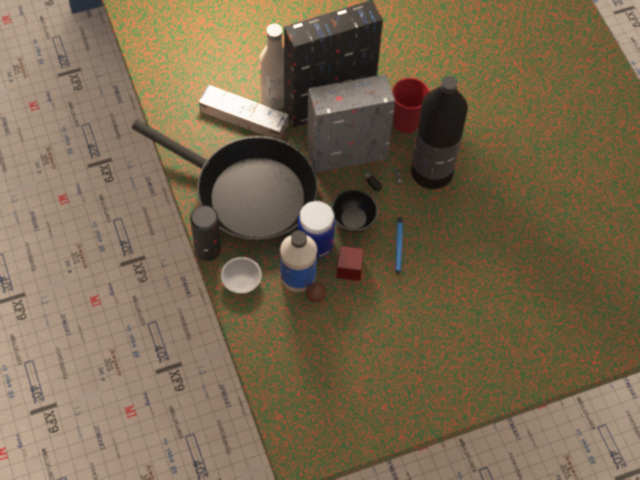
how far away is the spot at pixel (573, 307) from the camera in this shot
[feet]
8.0ft
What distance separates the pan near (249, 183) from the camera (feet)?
8.4ft
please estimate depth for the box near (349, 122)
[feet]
8.0ft
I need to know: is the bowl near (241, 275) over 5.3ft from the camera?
yes
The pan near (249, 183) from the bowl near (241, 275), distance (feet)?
0.7ft
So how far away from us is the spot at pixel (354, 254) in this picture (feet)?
8.0ft
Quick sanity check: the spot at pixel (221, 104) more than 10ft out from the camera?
no
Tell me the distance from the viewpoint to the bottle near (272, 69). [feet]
8.3ft
